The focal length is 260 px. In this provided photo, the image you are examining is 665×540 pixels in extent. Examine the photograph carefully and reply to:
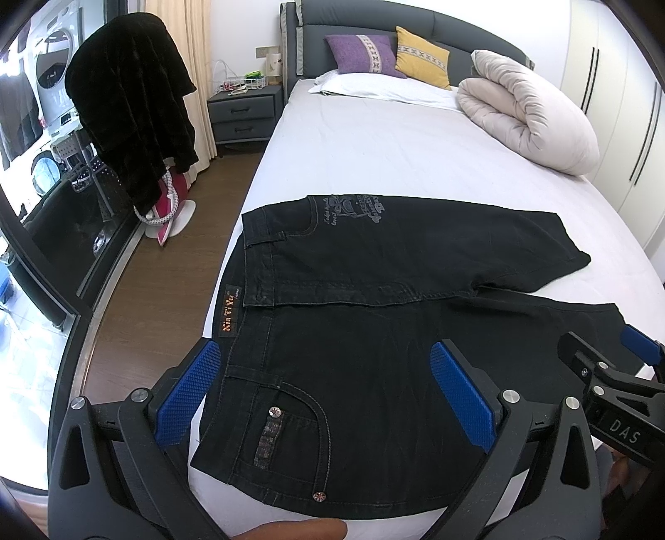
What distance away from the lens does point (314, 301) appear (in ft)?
1.007

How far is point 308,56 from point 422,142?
138.6cm

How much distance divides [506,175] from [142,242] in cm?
184.9

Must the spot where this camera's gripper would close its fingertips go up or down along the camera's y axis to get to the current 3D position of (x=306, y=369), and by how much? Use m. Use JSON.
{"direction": "down", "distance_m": 0.069}

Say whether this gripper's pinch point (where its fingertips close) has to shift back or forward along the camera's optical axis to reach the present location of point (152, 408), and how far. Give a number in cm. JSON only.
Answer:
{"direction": "back", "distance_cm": 6.7}

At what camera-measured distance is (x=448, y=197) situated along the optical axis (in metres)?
0.526

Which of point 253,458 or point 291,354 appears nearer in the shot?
point 253,458

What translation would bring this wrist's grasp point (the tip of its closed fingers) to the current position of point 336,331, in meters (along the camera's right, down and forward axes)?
(0.012, 0.034, 0.156)

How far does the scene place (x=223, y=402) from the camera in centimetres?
22.0

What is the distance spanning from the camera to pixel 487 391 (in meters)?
0.074

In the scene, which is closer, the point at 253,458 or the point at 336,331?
the point at 253,458

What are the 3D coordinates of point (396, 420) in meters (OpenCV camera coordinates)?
(0.073, 0.156, 0.230)

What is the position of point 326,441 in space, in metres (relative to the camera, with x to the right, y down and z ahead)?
(0.001, 0.167, 0.214)

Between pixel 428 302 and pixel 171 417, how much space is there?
1.002 ft

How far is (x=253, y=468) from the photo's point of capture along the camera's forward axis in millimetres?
176

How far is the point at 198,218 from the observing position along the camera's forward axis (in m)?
1.442

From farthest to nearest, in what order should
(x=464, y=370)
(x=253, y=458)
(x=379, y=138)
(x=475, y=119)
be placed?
(x=475, y=119) → (x=379, y=138) → (x=253, y=458) → (x=464, y=370)

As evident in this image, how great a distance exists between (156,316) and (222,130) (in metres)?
1.512

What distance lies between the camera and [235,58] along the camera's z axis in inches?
60.30

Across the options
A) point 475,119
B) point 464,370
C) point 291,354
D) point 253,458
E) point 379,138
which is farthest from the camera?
point 475,119

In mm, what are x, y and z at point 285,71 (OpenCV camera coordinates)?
(-313, -1528, 1560)

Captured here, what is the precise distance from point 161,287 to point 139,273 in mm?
215

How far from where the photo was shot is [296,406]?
230 millimetres

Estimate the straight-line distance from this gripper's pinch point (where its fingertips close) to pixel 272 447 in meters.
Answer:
0.150

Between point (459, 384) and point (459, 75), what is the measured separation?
217.3 centimetres

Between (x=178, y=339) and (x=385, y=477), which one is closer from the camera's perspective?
(x=385, y=477)

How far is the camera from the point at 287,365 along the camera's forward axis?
0.255m
